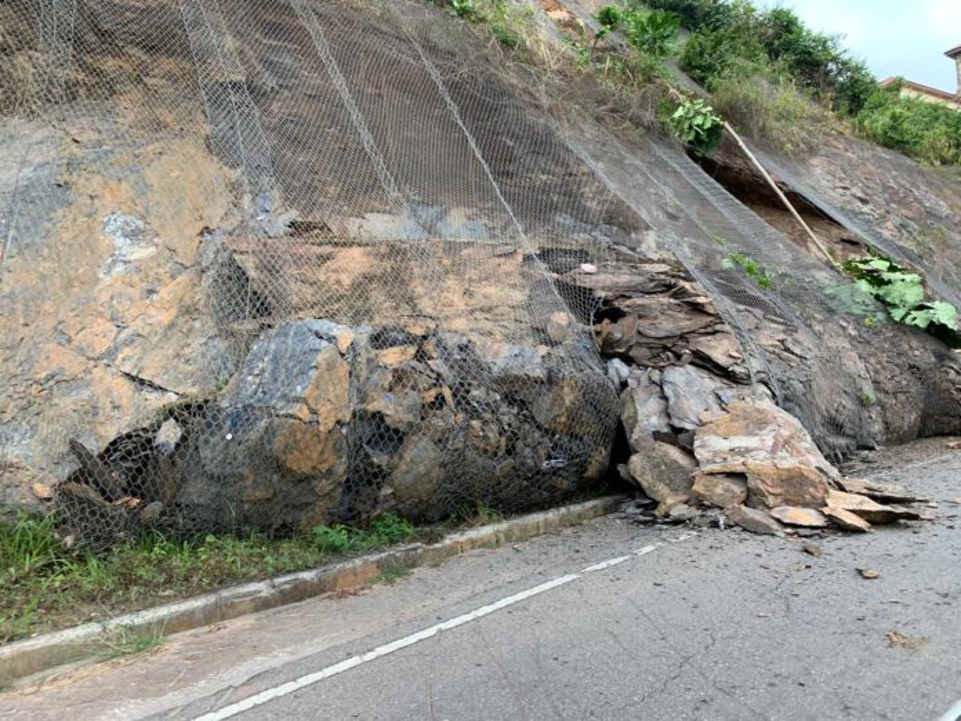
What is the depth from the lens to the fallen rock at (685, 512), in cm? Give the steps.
Opposite edges: (667, 513), (701, 513)
Actual span across the line of sight ≈ 28.5 cm
Apparent span = 701 - 667 = 34 px
Focal length ≈ 720 px
Distance from the camera = focal length · actual span / apparent span = 720 · 28.5 / 34 = 603.5 cm
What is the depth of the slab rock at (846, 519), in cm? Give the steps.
Opposite edges: (821, 510), (871, 530)
Actual span across the line of sight ≈ 41.8 cm
Apparent span = √((871 - 821)² + (530 - 510)²) = 54 px
Distance from the camera = focal length · actual span / apparent span = 720 · 41.8 / 54 = 557.3 cm
